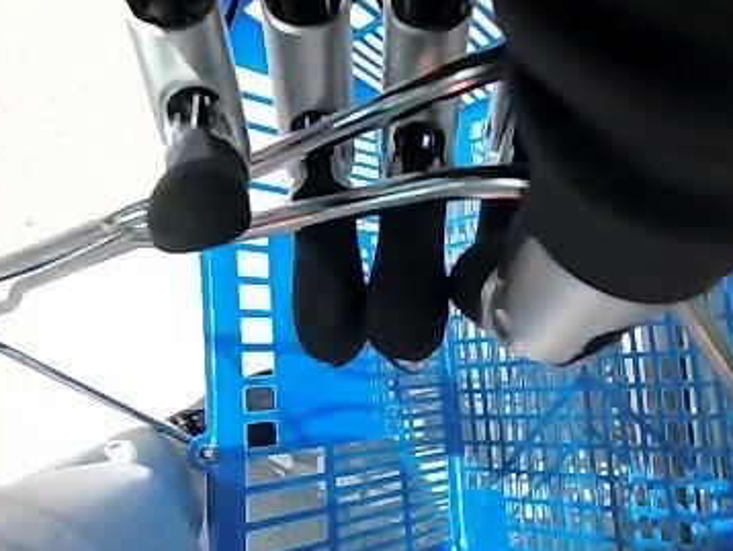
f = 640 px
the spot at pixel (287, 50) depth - 131mm
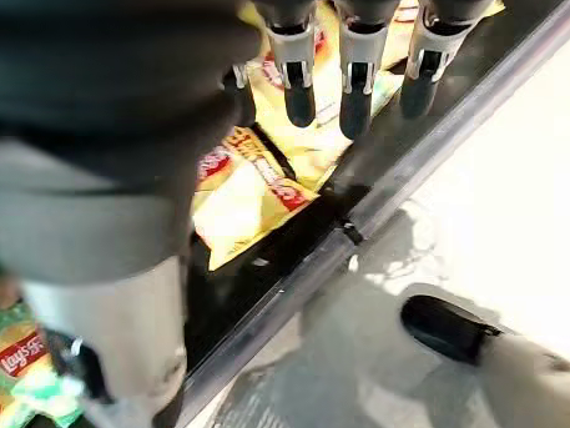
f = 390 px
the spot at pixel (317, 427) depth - 573mm
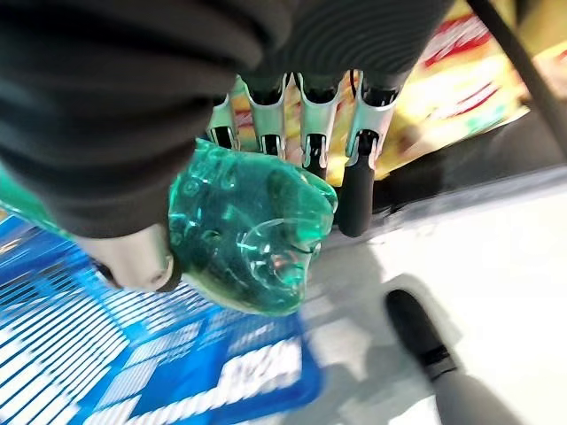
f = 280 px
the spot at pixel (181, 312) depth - 489mm
